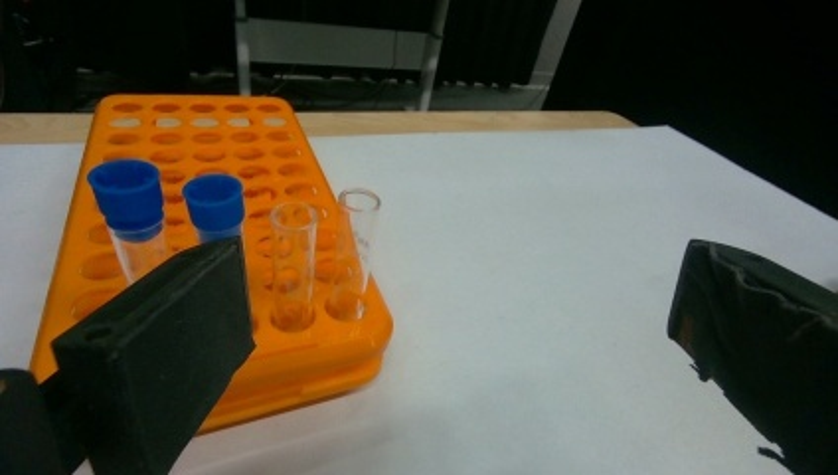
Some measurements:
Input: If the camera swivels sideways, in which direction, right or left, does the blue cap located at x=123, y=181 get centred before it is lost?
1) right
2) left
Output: 2) left
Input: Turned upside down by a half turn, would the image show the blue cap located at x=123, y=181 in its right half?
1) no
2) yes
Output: 2) yes
